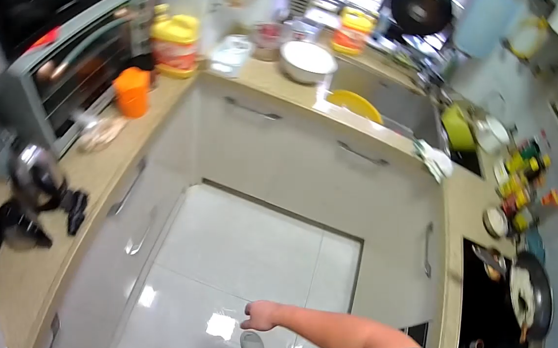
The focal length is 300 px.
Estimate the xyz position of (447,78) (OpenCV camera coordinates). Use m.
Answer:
(0.856, -0.488, 1.297)

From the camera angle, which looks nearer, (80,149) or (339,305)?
(80,149)

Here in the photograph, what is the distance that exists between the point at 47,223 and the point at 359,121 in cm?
104.5

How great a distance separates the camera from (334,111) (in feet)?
3.569

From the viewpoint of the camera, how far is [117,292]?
0.977 metres

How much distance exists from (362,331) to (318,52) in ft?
3.141

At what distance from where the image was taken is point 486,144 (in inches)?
46.00

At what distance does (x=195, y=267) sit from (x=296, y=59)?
1069 millimetres

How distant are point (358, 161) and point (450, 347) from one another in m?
0.780

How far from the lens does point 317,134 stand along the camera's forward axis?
1127mm

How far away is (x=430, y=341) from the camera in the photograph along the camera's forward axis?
27.58 inches

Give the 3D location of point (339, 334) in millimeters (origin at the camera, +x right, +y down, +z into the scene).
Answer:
(97, 252, 417)

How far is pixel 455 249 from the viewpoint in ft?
2.735

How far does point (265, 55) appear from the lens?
41.98 inches

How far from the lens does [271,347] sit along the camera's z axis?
1.304 metres

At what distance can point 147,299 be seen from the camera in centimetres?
127.7

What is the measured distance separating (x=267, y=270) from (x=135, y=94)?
1071 mm

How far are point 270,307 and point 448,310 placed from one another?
55.5 centimetres

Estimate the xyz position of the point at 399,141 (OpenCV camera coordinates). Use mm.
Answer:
(441, -120, 1037)

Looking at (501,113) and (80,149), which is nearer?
(80,149)
